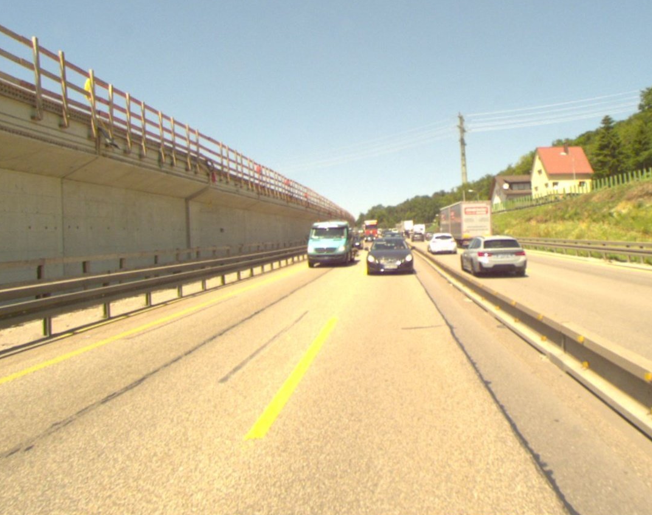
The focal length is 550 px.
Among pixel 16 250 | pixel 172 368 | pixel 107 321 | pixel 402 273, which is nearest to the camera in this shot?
pixel 172 368

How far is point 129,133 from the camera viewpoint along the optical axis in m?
18.8

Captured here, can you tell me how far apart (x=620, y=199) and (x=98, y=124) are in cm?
4326

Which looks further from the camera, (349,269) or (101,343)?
(349,269)

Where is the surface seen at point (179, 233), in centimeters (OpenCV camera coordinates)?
(-643, -112, 2595)

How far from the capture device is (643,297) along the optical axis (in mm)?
12715

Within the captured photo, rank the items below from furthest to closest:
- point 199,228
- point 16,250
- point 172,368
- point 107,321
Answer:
point 199,228 → point 16,250 → point 107,321 → point 172,368

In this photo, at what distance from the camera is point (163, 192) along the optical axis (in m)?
23.7

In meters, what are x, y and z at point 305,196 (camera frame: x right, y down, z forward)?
(-1.63, -5.86, 53.65)

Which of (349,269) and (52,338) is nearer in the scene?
(52,338)

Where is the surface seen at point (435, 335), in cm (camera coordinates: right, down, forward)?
(186, 128, 907)

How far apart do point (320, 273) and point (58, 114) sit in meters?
11.7

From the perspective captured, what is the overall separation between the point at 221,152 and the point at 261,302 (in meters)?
15.8

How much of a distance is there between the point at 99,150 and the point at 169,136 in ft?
17.4

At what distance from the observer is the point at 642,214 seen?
37715mm

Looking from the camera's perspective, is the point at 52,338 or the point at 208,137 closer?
the point at 52,338

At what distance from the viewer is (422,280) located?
62.8 feet

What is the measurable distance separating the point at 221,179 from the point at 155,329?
18.4 meters

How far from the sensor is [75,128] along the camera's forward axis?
1603cm

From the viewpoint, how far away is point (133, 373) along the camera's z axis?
7.55 m

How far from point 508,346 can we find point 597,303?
17.2 ft

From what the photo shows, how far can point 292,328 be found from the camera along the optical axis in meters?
10.5

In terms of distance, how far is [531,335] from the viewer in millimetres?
7244
